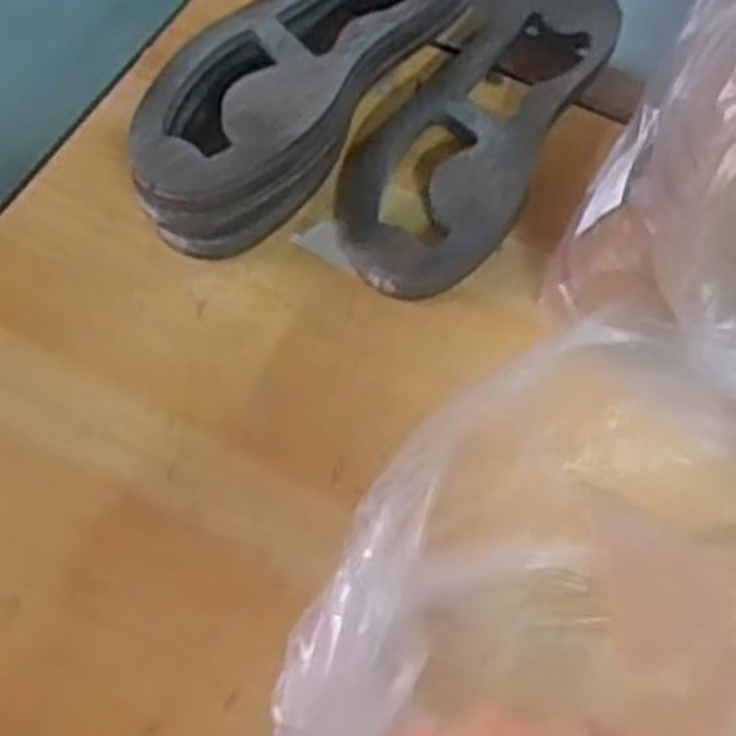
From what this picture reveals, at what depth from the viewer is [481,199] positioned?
676mm

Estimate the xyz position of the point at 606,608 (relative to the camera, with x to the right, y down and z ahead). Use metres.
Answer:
(0.128, 0.129, 0.571)

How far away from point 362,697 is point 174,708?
16.0 centimetres

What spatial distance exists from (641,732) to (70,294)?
416mm

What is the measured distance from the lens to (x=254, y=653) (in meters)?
0.56

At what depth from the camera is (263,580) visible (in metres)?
0.59

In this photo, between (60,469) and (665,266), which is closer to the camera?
(665,266)

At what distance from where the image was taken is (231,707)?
21.76 inches

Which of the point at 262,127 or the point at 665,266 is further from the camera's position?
the point at 262,127

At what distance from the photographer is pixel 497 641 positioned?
0.57 metres

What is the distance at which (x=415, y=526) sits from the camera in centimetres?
45.6

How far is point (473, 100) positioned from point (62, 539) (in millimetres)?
407

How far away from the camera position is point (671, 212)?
1.656 ft

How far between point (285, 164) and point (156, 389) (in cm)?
15.7

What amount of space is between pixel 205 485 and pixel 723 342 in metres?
0.30

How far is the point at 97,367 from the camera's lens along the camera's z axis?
0.64m

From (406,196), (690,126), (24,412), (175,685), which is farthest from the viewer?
(406,196)

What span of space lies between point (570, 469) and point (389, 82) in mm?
314

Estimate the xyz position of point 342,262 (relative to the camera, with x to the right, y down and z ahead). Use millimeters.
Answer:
(-17, -69, 679)

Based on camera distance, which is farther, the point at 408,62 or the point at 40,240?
the point at 408,62

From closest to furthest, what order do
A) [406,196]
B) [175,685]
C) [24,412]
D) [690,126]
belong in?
[690,126] → [175,685] → [24,412] → [406,196]

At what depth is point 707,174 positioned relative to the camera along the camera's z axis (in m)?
0.47

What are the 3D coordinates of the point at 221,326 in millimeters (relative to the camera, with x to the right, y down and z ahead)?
(-92, -26, 660)
